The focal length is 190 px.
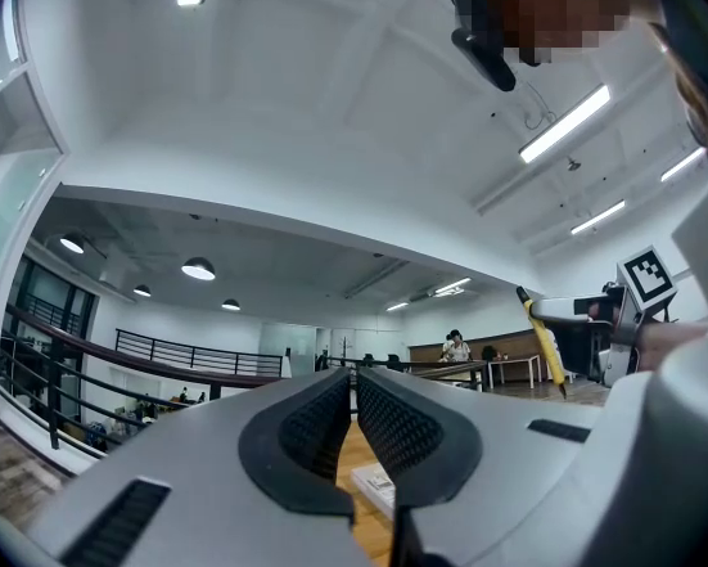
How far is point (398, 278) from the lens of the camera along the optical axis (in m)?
6.129

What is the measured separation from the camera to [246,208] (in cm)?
130.8

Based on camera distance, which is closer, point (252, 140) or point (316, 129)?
point (252, 140)

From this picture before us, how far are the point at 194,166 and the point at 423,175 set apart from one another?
2.902 metres

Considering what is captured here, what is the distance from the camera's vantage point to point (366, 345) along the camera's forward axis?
7.476 metres

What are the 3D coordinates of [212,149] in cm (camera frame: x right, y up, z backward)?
(-131.8, 123.6, -133.8)

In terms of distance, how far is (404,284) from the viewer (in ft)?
21.767

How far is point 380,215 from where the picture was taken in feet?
6.245

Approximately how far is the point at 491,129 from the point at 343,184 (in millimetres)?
2344

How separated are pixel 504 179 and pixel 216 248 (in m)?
6.476

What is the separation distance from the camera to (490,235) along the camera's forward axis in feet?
9.874

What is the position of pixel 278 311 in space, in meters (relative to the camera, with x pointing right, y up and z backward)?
(-2.711, -1.024, -6.656)

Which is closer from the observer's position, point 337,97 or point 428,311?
point 337,97

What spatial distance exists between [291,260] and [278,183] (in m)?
3.672

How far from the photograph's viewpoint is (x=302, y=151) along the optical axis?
5.831ft

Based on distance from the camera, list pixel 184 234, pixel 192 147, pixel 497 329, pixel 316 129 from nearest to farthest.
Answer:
pixel 192 147 → pixel 316 129 → pixel 184 234 → pixel 497 329

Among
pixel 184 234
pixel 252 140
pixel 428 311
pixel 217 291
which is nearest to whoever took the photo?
pixel 252 140

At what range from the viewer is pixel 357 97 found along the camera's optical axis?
1.739 metres

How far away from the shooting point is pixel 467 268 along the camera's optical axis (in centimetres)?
227.5

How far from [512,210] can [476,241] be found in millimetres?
1645

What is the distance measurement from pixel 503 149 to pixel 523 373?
546.1 centimetres

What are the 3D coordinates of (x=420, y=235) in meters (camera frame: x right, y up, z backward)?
(0.749, 0.531, -2.070)
